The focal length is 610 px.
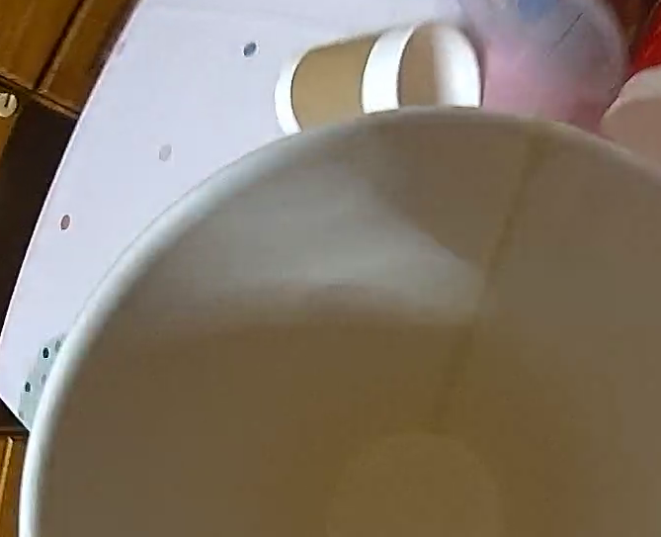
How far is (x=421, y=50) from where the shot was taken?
302mm

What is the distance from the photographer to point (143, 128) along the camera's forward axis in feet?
1.47

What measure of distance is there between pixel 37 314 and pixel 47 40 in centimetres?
54.9

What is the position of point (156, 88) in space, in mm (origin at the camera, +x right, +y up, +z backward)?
(-139, 141, -451)

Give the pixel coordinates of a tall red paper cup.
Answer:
[434,504]

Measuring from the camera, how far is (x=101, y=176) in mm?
460

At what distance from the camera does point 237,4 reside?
428 mm

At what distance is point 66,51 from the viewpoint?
84.5 centimetres

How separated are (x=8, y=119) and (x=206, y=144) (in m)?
0.60

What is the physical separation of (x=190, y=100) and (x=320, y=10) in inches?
4.51

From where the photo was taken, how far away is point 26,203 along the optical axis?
35.56 inches

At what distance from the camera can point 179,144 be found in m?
0.42

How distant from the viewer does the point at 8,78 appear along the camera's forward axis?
79.3cm

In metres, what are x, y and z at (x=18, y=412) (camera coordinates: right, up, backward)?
(-0.274, -0.116, -0.466)

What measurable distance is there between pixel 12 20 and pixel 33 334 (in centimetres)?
55.4
